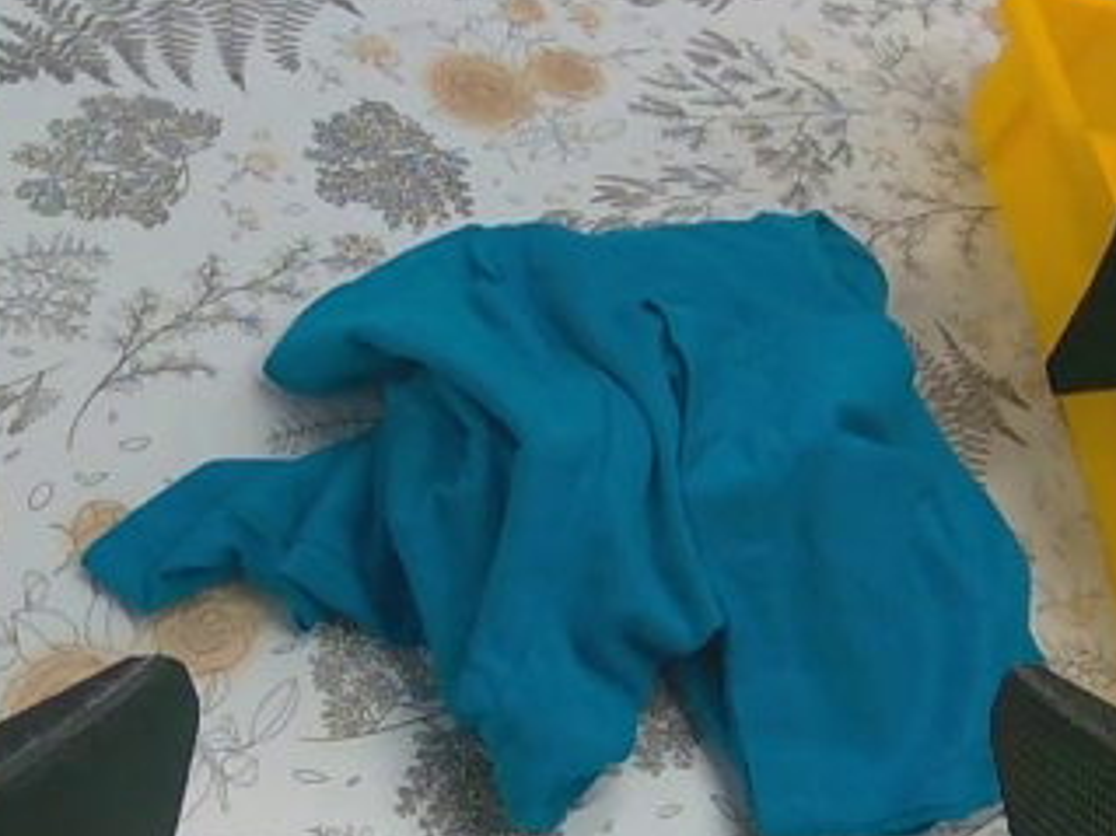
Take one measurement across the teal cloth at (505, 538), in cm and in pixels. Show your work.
Physical span ≈ 27.2 cm
Opposite edges: (88, 554), (1001, 521)
Span in pixels = √((1001 - 88)² + (554 - 521)²) = 914 px
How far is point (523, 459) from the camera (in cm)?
34.2
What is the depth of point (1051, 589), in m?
0.474
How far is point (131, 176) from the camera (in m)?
0.445
